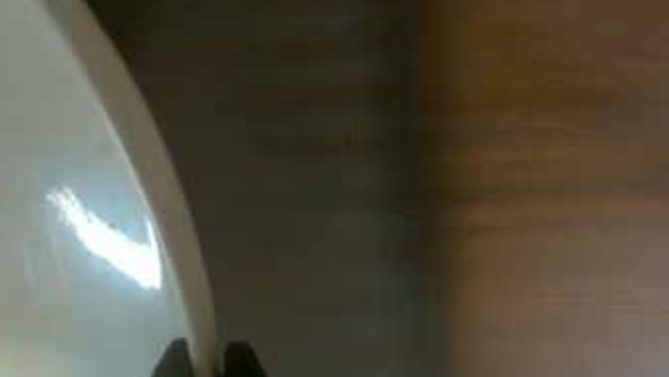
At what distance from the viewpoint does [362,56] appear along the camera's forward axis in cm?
22.4

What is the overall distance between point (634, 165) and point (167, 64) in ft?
0.519

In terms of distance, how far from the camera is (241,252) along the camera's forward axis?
0.239m

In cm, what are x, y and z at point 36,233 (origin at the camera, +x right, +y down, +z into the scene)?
(-5.0, 0.8, 10.3)

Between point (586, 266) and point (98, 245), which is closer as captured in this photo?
point (98, 245)

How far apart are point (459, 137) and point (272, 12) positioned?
0.077 meters

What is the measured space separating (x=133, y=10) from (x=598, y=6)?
15.8cm

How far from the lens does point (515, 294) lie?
0.227 metres

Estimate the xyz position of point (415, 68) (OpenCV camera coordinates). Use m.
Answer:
(0.026, -0.041, 0.222)

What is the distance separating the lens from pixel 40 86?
0.095m

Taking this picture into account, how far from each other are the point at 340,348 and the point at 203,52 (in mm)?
117

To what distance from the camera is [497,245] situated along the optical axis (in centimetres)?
22.6

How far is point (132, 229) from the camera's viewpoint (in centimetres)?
10.2

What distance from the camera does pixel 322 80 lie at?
0.226m

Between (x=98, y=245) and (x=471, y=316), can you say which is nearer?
(x=98, y=245)

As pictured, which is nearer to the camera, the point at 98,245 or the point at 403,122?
the point at 98,245

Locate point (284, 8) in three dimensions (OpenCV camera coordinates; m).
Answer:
(-0.018, -0.064, 0.225)

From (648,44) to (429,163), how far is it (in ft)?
0.240

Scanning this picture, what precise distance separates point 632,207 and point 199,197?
142 millimetres

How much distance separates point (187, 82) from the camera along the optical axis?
23.4 cm

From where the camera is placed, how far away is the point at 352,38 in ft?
0.734
